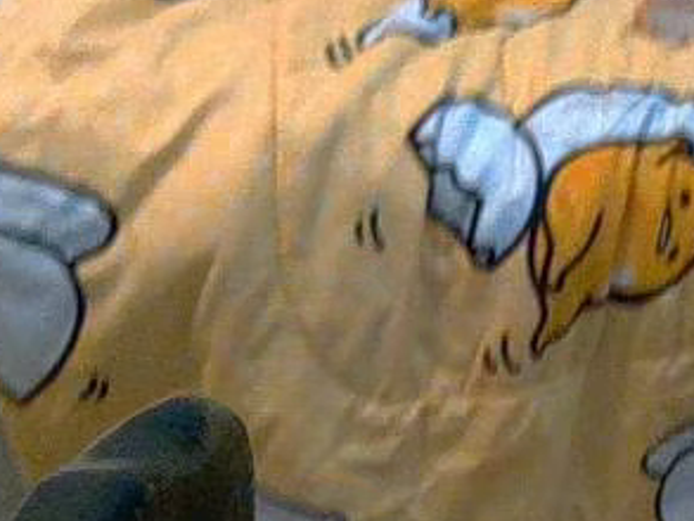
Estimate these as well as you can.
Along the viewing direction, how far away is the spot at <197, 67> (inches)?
25.5 inches.
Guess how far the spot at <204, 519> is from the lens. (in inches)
3.5 inches.
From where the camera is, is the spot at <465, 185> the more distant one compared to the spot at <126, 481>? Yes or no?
Yes.
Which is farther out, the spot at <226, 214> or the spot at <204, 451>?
The spot at <226, 214>.
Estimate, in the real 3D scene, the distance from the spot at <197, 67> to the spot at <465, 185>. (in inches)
7.4 inches.
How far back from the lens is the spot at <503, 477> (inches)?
25.9 inches.
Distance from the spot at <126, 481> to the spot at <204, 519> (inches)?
0.5 inches.
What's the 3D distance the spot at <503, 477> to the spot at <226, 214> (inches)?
10.3 inches.
